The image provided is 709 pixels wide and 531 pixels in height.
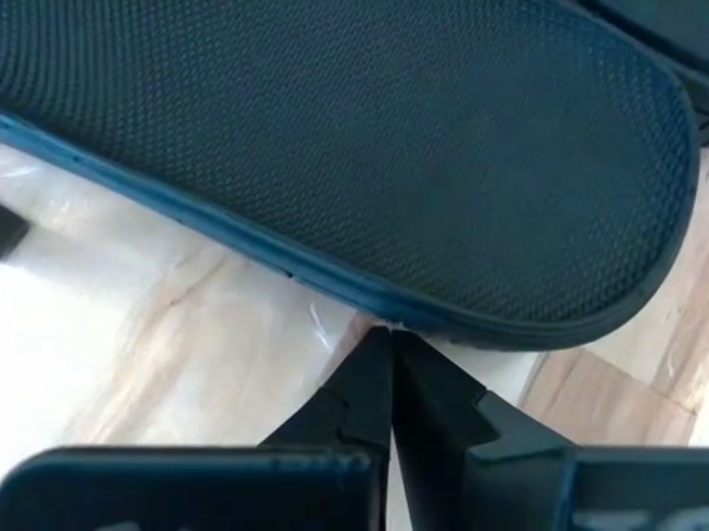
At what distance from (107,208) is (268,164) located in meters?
0.041

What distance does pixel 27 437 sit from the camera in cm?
9.7

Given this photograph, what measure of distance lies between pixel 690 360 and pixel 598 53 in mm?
81

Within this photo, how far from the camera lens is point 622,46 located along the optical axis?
0.116m

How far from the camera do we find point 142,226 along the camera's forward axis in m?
0.110

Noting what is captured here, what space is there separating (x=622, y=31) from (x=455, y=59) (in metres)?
0.044

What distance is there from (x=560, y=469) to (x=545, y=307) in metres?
0.065

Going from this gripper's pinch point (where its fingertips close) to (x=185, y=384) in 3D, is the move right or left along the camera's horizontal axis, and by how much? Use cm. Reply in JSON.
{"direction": "left", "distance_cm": 4.7}

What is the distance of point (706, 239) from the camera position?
0.430 feet

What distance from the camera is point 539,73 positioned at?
0.113 m

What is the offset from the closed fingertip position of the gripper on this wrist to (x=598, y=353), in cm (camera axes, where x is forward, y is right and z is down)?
(1.0, 5.1, 0.2)

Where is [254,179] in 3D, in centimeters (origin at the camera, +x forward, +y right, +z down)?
(9.7, -2.0, -1.7)

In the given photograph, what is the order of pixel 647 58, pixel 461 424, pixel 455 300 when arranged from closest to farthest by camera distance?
pixel 461 424, pixel 455 300, pixel 647 58

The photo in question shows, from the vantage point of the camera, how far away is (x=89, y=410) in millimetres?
100

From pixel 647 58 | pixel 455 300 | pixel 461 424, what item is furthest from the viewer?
pixel 647 58

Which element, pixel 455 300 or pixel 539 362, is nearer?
pixel 455 300

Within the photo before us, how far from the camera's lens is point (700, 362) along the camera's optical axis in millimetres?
123

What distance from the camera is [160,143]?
0.318ft

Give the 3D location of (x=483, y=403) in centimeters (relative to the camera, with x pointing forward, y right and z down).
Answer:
(7.0, 1.9, 2.0)

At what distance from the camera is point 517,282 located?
0.318 feet

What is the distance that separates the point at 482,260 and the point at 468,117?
0.034 meters

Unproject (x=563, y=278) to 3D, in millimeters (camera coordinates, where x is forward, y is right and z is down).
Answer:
(98, 43, 3)

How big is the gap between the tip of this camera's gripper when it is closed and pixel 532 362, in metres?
0.034

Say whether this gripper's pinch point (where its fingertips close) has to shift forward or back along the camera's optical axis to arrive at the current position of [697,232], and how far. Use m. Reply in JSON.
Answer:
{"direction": "forward", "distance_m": 0.022}

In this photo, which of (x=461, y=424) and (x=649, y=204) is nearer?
(x=461, y=424)

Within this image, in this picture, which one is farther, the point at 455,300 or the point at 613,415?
the point at 613,415

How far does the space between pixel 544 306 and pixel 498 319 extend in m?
0.011
